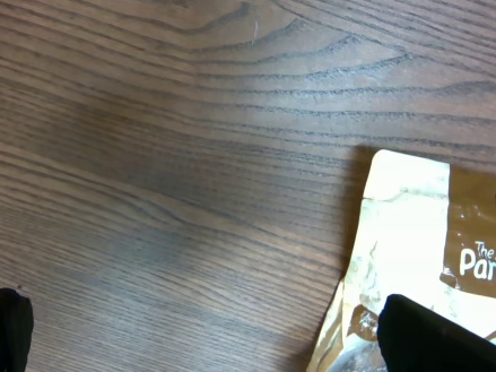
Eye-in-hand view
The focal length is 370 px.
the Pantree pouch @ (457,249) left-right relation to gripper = Right
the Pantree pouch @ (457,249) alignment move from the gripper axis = Right 13.6 cm; down 4.5 cm
